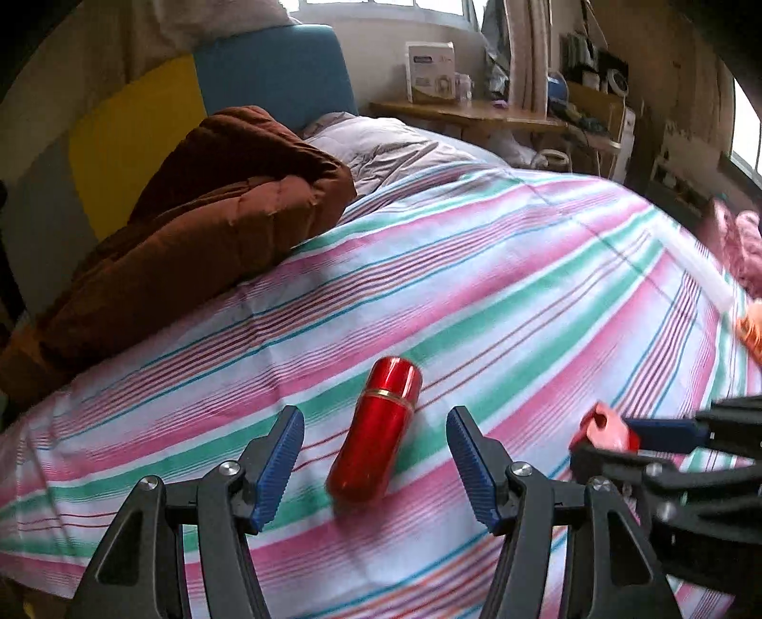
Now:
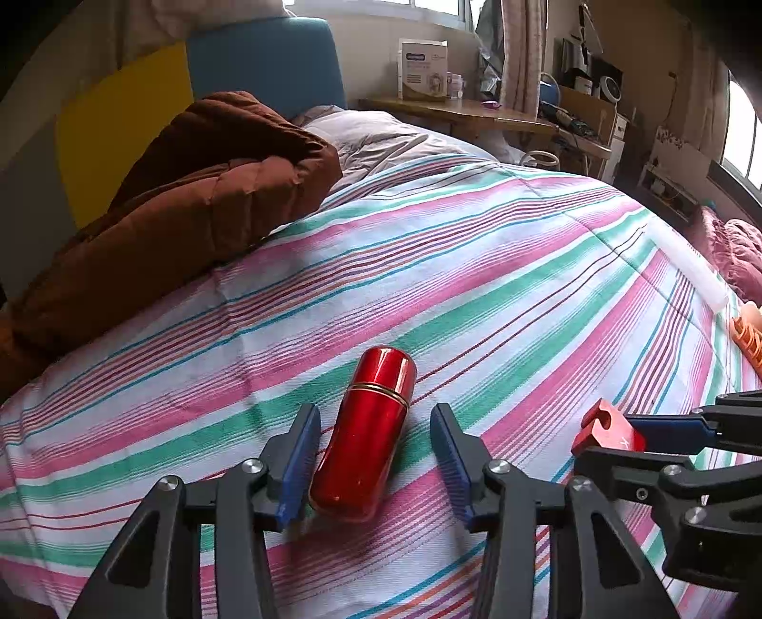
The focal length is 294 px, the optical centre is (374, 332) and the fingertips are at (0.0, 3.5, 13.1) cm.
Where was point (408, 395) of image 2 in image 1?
[414, 399]
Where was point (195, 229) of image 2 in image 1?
[221, 249]
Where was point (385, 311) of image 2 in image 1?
[400, 322]
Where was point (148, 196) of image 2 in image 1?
[173, 215]
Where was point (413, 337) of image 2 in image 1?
[425, 346]
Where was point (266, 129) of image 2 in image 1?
[282, 147]
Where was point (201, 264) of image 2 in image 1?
[228, 279]
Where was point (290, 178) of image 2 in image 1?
[308, 199]
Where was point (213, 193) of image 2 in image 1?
[236, 214]
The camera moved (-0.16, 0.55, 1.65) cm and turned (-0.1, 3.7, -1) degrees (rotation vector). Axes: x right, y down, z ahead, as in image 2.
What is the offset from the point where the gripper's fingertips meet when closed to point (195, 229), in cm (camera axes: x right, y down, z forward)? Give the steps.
Match in image 1: (221, 249)
Lens distortion: too large to triangulate
Estimated depth ≈ 15.5 cm
Right of the camera ≈ -11.6 cm
Down from the camera ≈ -6.6 cm
Offset = (right, down, depth) - fingertips = (-11.6, -6.6, 15.5) - (0.0, 3.5, 13.1) = (-11.6, -10.1, 2.4) cm
If I closed now, would that point be between the fingertips? no
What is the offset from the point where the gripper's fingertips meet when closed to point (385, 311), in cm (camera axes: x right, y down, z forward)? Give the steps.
Match in image 1: (400, 322)
Lens distortion: small
Corrected for the turn = (400, 322) rotated by (0.1, -3.7, 1) degrees = (381, 322)
Shift in y = 322 - 311 = 11 px
Pixels from centre = 322 - 332 = -10 px
Depth = (focal length × move down - pixels from centre × move ahead) / shift = (294 × 0.55 - (-10) × 1.65) / 11 = (161.7 - (-16.5)) / 11 = 178.2 / 11 = 16.2 cm
Right of the camera = (x - centre x) × depth / focal length = (385 - 374) × 16.2 / 294 = 0.6 cm
Down from the camera = (y - centre y) × depth / focal length = (311 - 332) × 16.2 / 294 = -1.2 cm
Offset = (right, down, depth) - fingertips = (0.6, -1.2, 16.2) - (0.0, 3.5, 13.1) = (0.6, -4.7, 3.1) cm
If I closed now, would that point be between the fingertips? no
